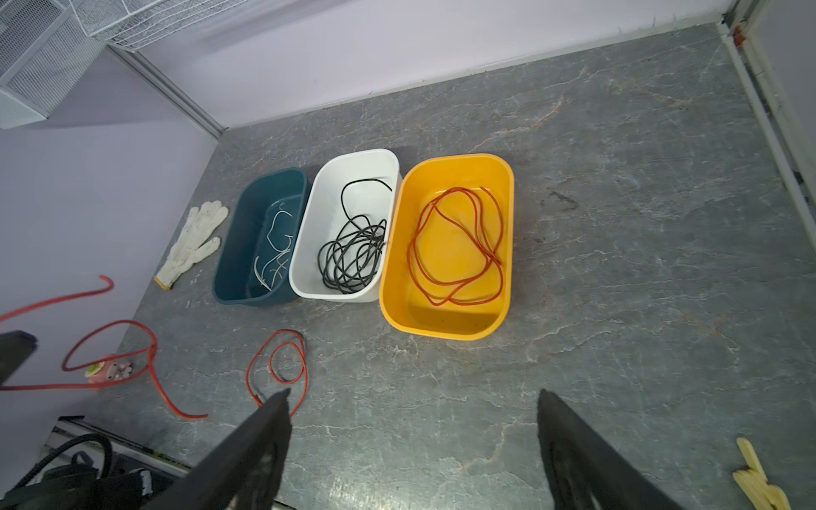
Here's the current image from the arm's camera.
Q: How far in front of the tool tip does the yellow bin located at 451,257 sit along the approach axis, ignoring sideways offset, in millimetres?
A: Roughly 312 millimetres.
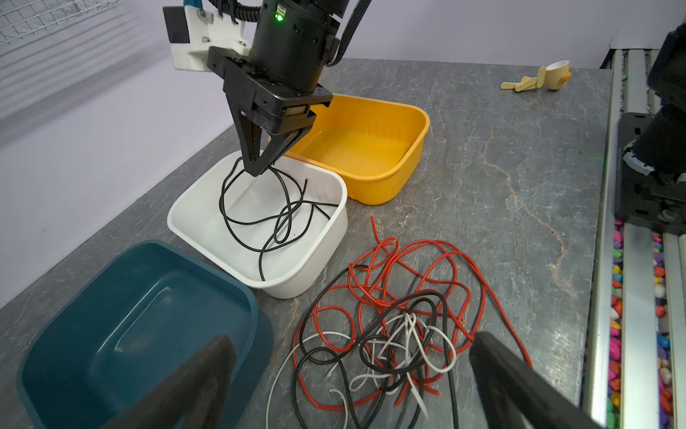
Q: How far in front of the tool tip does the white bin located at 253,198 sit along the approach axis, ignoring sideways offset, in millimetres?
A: Roughly 319 millimetres.
